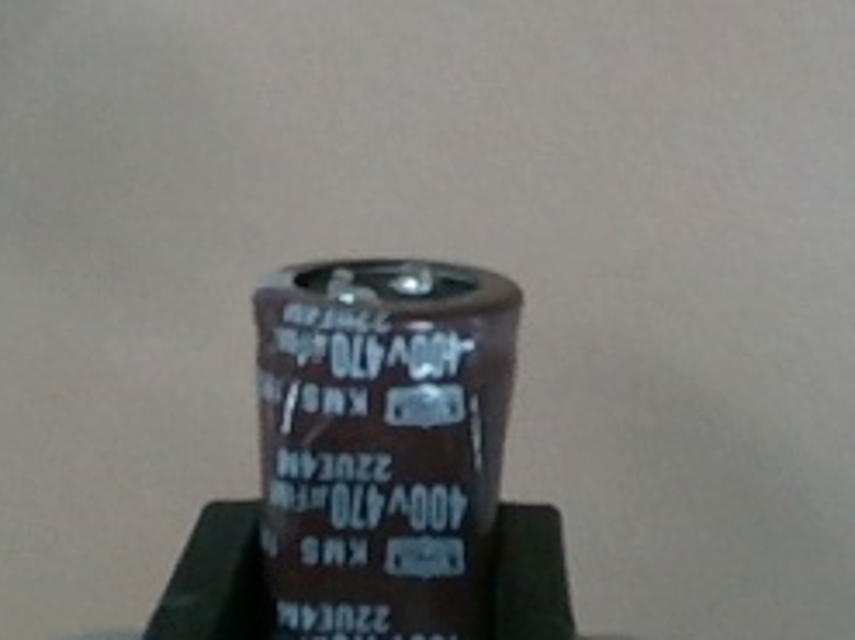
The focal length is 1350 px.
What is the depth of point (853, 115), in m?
0.291
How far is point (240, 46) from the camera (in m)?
0.293
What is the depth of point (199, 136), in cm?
29.5
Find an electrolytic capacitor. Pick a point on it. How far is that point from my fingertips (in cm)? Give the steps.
Where the fingertips would meet: pixel (377, 628), depth: about 16.4 cm
Electrolytic capacitor: pixel (379, 486), depth: about 13.8 cm
Ahead = object depth - fingertip depth = 13.8 - 16.4 = -2.6 cm
Right of the fingertips: about 0.2 cm
Down from the fingertips: about -2.5 cm
Total distance = sqrt(ahead^2 + right^2 + down^2) = sqrt((-2.6)^2 + 0.2^2 + (-2.5)^2) = 3.6 cm
